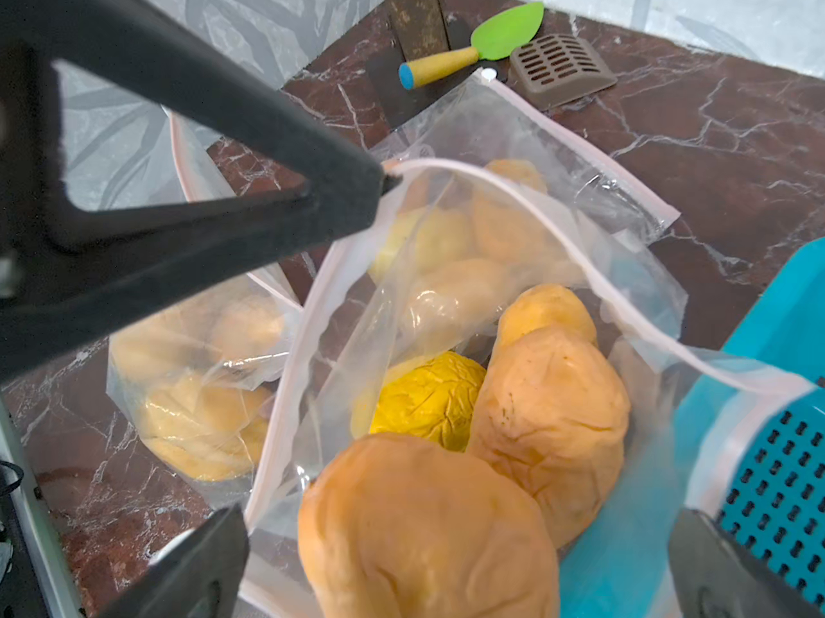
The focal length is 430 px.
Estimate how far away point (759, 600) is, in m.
0.068
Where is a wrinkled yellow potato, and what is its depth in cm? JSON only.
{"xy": [547, 305], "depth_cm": 22.8}
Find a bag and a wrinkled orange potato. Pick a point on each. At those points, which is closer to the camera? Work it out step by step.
Bag: pixel (192, 362), depth ≈ 25.5 cm
Wrinkled orange potato: pixel (424, 541), depth ≈ 11.8 cm
Comparison: 11.8 < 25.5
Answer: wrinkled orange potato
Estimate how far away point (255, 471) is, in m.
0.297
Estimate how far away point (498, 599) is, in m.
0.119
